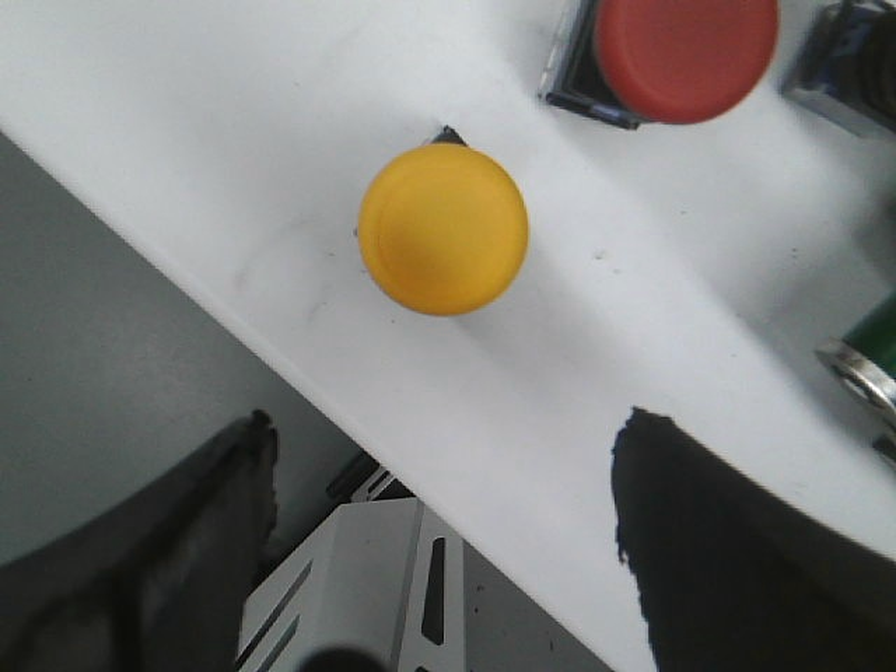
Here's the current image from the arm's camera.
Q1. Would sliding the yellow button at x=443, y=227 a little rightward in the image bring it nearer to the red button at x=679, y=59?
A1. yes

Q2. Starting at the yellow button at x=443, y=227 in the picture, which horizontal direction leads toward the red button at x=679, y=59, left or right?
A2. right

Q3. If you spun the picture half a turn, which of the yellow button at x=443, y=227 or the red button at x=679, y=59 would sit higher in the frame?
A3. the yellow button

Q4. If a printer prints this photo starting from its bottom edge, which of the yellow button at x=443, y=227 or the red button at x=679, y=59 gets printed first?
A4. the yellow button

